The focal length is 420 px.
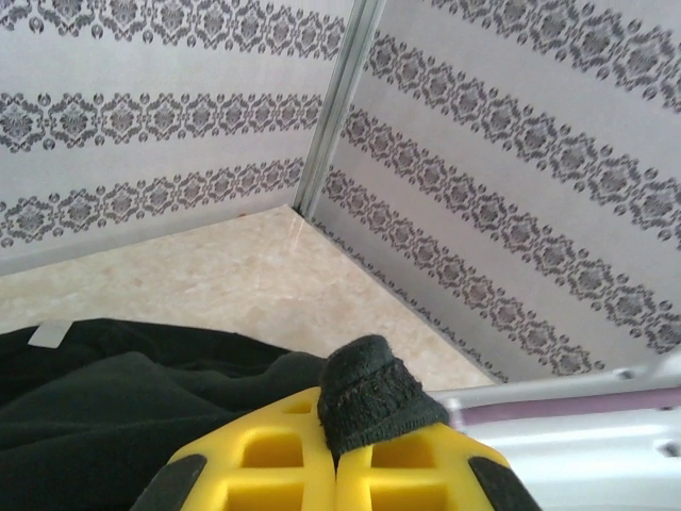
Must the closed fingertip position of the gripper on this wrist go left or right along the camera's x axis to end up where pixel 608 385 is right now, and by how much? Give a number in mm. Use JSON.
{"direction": "right", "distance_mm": 119}

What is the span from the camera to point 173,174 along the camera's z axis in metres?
0.66

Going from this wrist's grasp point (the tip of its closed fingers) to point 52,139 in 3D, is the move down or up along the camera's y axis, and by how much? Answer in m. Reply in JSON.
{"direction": "up", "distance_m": 0.179}

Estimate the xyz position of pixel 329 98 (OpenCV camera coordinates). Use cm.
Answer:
(-0.8, -30.7, 80.1)

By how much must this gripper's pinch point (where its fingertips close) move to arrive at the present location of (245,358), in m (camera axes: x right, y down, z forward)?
(-0.119, 0.098, 0.466)

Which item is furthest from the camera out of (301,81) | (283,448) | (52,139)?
(301,81)

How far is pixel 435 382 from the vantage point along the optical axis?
0.64 metres

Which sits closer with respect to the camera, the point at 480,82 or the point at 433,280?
the point at 480,82

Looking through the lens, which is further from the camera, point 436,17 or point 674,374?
point 436,17

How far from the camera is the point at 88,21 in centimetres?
45.7

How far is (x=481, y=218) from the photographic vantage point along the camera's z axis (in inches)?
27.22

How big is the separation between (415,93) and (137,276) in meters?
0.54

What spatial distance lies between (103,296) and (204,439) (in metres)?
0.58

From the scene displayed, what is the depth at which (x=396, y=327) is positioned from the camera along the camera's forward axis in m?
0.71

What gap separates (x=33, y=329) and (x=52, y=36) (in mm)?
330

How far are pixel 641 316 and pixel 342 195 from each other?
554 millimetres

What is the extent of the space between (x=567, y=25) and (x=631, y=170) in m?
0.21

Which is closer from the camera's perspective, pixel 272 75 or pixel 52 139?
pixel 52 139

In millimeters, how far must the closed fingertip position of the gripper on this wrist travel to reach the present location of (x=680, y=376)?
166

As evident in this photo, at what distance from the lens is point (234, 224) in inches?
31.11

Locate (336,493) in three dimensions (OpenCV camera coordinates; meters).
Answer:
(0.000, 0.032, 0.057)

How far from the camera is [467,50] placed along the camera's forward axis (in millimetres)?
636

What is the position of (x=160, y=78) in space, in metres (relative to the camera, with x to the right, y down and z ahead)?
(-0.230, -0.240, 0.551)

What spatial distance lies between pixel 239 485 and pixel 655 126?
638mm

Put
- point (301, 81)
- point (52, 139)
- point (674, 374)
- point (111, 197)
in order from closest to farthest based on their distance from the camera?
point (674, 374) < point (52, 139) < point (111, 197) < point (301, 81)

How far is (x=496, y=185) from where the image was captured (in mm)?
661

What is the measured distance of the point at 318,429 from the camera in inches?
2.85
